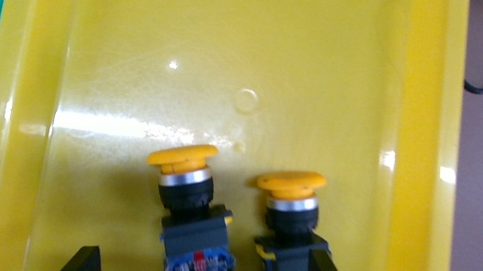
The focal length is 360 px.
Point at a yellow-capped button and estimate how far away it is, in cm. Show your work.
Pixel: (187, 159)
Endpoints: (180, 146), (184, 173)
Size in the image = √((184 − 180)² + (173 − 146)²) = 27 px
True size ≈ 1.4 cm
Distance from the camera = focal length × true size / size in the image = 360 × 1.4 / 27 = 18.7 cm
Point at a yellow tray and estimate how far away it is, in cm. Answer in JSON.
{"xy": [288, 38], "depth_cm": 23.0}
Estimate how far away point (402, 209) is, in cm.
23.1
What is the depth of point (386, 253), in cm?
23.4
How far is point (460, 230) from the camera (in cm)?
24.8
